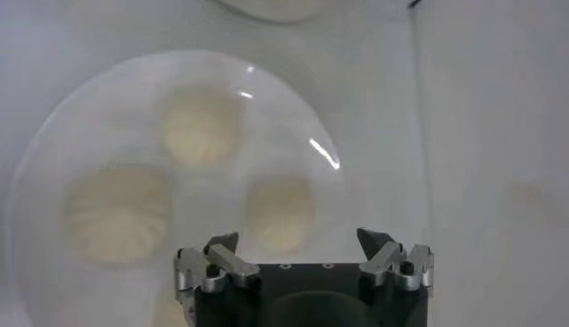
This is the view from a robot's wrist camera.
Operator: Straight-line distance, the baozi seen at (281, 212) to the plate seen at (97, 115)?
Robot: 0.199m
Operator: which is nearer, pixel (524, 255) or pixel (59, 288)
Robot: Pixel (59, 288)
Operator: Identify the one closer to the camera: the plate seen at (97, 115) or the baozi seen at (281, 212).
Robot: The plate
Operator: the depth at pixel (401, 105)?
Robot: 0.462m
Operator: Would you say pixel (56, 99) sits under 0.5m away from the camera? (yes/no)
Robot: Yes
